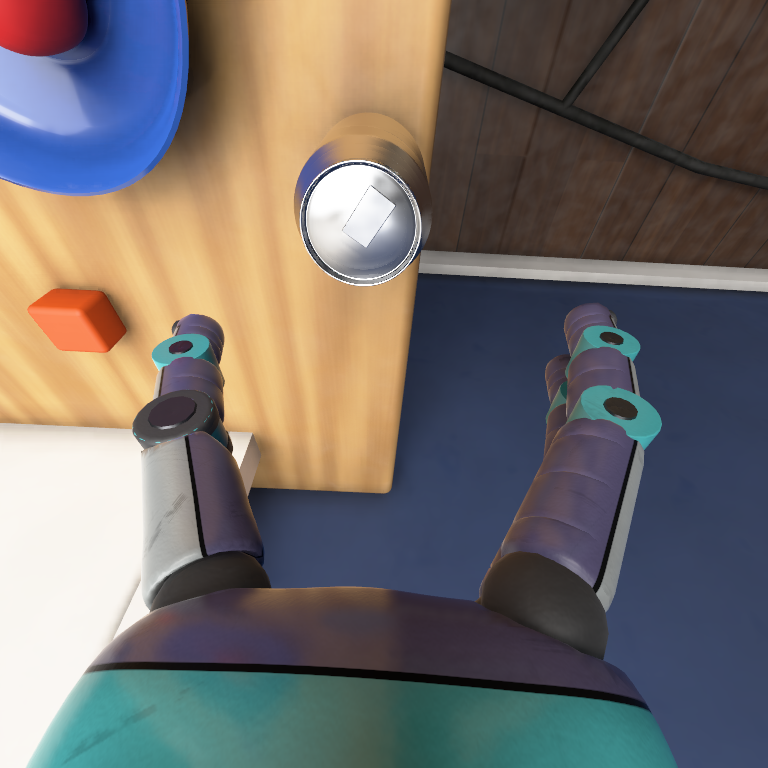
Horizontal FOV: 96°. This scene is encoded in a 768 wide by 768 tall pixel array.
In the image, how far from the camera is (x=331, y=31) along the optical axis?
175 mm

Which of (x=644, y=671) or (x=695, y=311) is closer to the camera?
(x=644, y=671)

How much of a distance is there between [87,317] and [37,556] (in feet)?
0.775

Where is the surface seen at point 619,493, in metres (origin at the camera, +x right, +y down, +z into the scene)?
(0.038, 0.018, 0.056)

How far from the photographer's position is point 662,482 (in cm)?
56.9

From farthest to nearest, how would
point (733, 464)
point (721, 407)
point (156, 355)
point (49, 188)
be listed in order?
point (721, 407) → point (733, 464) → point (49, 188) → point (156, 355)

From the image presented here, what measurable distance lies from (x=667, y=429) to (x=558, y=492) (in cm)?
78.6

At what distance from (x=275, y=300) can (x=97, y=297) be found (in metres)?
0.142

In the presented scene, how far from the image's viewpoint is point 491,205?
38.19 inches

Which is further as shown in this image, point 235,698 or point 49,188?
point 49,188

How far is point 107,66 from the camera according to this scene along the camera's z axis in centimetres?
18.0

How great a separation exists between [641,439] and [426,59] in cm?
21.8

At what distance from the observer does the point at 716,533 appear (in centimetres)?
51.1

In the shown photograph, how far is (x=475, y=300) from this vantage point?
3.106 feet

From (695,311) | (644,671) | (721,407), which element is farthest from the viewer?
(695,311)

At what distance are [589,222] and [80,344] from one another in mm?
1190

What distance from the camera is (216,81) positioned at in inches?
7.48

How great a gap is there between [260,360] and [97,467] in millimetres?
237

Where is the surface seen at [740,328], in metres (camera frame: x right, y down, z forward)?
(0.943, -0.147, 0.906)

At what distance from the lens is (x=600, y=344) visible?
0.087 meters

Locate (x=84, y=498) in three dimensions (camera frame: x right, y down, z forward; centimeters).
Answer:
(-31.4, 12.0, 35.9)

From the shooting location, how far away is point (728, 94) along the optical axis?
2.589 ft

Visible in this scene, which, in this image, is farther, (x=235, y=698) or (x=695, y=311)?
(x=695, y=311)
